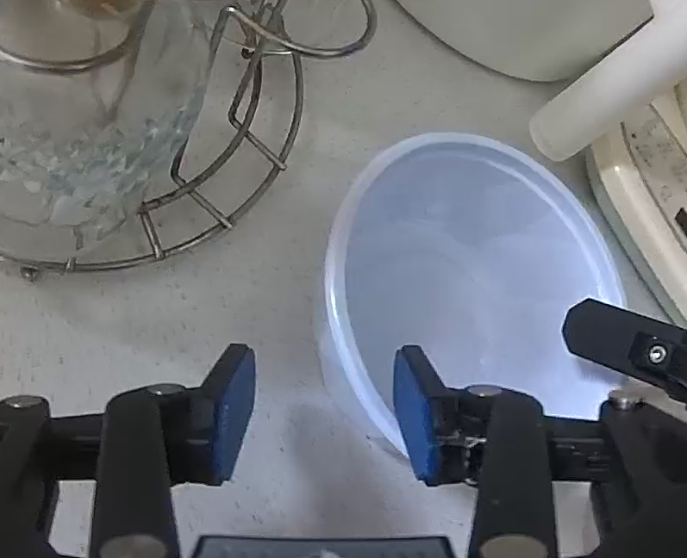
Q: Tell me if point (x=160, y=221) is beyond 0.085 m from the camera.
A: yes
Q: Seen from the camera, which is farther off, point (x=197, y=64) or point (x=297, y=255)?
A: point (x=297, y=255)
Q: Guess how far point (x=223, y=224) is from the lens. Roughly is fine.
A: 0.21 m
Q: How far are point (x=190, y=272) and point (x=223, y=224) from each other? Roughly is fine.
A: 0.02 m
